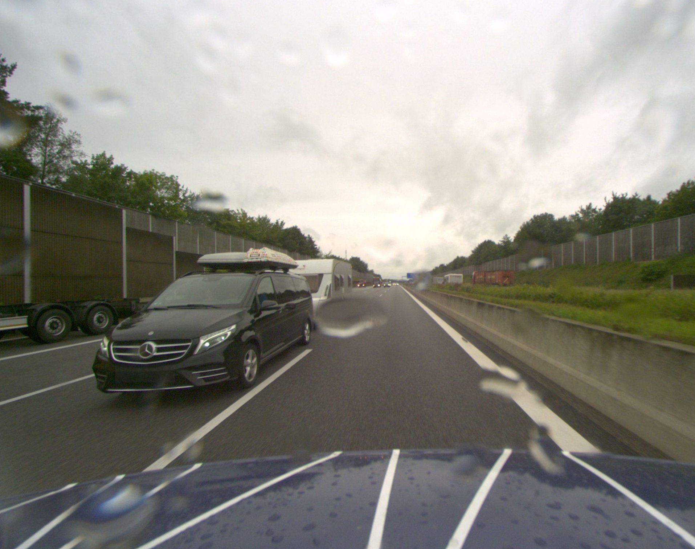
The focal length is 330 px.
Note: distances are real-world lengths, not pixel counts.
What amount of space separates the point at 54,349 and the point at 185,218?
1707 inches

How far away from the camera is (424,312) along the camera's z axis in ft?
54.2

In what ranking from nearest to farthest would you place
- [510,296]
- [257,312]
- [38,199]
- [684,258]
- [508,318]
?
1. [257,312]
2. [508,318]
3. [510,296]
4. [38,199]
5. [684,258]

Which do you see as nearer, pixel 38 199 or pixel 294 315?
pixel 294 315

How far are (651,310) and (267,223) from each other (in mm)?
72948

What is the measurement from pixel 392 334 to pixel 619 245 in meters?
53.0

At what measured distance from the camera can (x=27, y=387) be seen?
22.7 ft

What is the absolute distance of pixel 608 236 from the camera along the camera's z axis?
47.3 metres

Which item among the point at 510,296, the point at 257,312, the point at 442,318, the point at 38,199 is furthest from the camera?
the point at 38,199

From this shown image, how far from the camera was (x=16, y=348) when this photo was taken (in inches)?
462

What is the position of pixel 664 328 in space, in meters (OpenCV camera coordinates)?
(4.75, 0.81, 4.26)

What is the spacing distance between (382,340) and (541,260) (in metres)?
77.6

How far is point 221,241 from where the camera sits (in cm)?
5133

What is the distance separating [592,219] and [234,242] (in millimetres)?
63381

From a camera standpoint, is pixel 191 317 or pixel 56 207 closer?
pixel 191 317

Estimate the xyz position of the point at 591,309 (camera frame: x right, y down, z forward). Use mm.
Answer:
(5126, 732, 6211)

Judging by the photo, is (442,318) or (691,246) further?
(691,246)

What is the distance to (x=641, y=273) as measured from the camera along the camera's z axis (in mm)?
33529

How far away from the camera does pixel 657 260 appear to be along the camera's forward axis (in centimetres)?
3259

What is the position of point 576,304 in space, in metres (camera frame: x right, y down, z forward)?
(5.26, 0.68, 6.82)

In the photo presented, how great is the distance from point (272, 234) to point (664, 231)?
66.3 meters

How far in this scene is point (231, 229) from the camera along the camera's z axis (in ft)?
175

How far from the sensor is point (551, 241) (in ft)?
229
